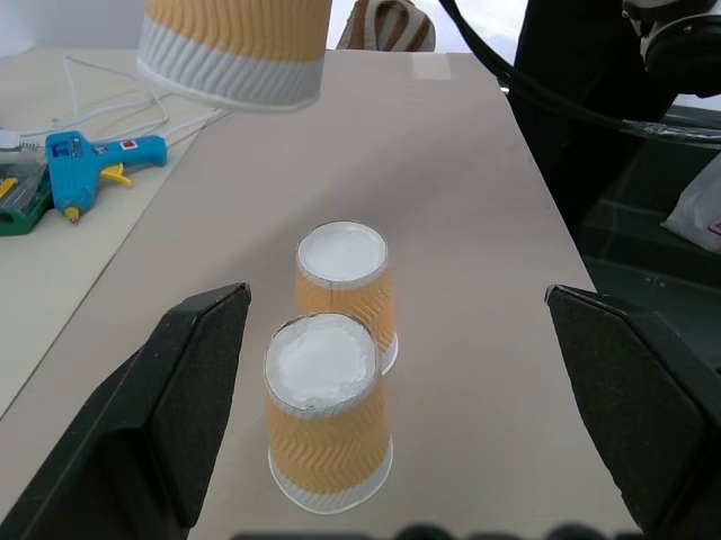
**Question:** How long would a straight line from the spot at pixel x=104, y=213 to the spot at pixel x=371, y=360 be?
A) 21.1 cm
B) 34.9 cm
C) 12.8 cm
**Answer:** B

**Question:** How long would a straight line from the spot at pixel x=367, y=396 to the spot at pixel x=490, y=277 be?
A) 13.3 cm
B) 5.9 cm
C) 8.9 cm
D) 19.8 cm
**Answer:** D

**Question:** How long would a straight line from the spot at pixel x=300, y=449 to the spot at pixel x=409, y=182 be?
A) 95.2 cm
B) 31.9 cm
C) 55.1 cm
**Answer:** B

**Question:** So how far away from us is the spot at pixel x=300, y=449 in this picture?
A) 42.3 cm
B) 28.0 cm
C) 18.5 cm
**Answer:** C

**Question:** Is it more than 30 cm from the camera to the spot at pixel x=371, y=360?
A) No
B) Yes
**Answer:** A

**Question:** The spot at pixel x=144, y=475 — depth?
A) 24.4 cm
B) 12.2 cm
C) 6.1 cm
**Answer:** C

